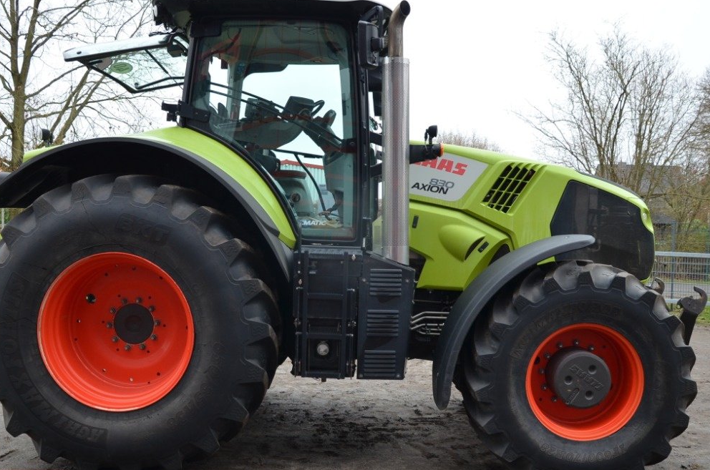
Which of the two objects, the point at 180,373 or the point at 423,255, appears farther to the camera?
the point at 423,255

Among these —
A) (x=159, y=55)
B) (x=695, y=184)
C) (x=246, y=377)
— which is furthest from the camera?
(x=695, y=184)

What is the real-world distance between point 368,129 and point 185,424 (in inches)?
68.4

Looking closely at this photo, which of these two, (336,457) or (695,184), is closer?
(336,457)

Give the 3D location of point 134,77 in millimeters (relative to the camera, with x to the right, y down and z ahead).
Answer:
(-1378, -983, 4312)

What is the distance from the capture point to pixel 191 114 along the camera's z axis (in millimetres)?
3664

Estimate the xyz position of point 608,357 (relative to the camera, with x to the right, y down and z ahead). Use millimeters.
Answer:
(1252, 605, 3482)

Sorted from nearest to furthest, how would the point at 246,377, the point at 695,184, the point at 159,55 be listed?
1. the point at 246,377
2. the point at 159,55
3. the point at 695,184

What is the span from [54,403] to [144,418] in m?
0.43

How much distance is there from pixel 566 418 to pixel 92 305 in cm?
241

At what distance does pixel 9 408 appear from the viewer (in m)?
3.18

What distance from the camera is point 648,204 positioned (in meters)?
18.1

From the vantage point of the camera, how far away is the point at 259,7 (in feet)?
11.7

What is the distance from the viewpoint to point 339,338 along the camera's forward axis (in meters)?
3.39

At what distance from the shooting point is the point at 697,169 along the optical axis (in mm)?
18298

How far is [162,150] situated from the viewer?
10.9 feet

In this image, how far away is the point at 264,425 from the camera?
4.31 meters

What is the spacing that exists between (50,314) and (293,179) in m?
1.37

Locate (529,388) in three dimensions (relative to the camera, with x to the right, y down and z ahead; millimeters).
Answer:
(828, 732, 3338)

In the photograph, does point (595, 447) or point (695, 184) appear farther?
point (695, 184)

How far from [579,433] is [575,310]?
60cm

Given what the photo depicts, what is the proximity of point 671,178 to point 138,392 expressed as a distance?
1775cm

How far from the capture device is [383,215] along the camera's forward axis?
344 centimetres
